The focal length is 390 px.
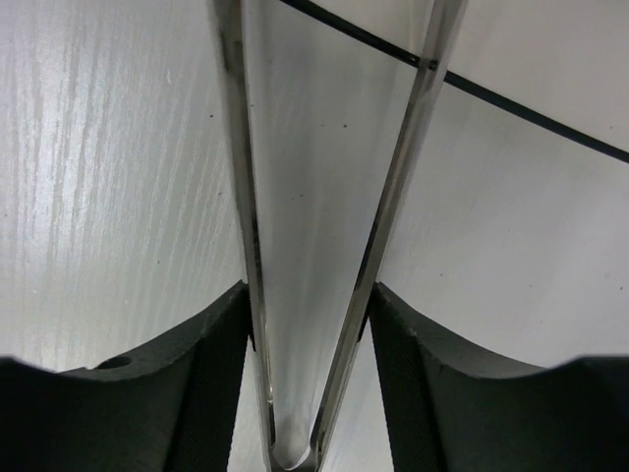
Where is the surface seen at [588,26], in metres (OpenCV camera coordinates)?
(0.094, -0.072, 0.130)

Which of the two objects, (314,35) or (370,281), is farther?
(370,281)

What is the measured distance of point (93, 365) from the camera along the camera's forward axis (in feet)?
0.503

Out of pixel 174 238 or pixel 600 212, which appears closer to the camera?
pixel 174 238

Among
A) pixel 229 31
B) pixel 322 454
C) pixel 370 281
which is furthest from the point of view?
pixel 322 454

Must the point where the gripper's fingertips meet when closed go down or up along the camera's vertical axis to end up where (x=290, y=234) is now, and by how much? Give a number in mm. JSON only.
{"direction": "up", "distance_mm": 22}

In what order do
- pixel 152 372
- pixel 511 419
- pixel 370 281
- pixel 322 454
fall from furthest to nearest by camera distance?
pixel 322 454
pixel 370 281
pixel 152 372
pixel 511 419

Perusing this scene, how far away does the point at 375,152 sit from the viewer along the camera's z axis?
14.0 centimetres

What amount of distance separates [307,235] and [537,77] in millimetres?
100

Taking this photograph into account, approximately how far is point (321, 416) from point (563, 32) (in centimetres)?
18.5

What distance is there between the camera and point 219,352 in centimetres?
9.5

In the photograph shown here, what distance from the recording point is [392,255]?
0.157 meters

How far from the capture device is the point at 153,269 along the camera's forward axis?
0.143 metres

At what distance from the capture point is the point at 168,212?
0.136 meters

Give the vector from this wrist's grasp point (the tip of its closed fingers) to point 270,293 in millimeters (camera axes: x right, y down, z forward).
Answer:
(-15, 2, 6)

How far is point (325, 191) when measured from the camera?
0.142m

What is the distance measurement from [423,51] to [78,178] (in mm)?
123

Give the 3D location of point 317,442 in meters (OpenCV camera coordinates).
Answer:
(0.003, 0.102, 0.191)

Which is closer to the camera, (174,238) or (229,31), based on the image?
(229,31)

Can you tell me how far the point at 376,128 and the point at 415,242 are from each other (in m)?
0.049

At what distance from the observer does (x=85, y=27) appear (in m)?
0.111

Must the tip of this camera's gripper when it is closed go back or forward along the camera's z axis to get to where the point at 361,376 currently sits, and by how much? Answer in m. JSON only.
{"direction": "forward", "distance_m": 0.030}

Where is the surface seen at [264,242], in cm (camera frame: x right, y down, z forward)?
(-1.8, 0.2, 14.6)

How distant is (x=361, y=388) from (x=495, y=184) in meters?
0.110

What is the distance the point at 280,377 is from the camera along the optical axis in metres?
0.171

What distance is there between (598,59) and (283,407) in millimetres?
188

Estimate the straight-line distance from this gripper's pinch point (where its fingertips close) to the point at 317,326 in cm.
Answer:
2.4
